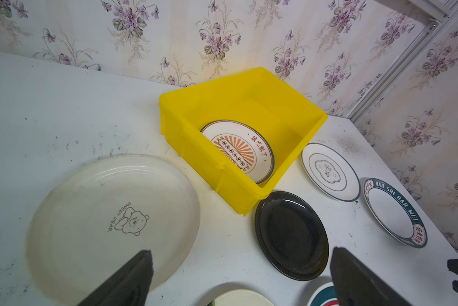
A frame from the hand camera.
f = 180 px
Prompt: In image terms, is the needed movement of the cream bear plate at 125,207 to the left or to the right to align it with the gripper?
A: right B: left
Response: A

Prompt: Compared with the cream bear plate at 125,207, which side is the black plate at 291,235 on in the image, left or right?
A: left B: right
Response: B

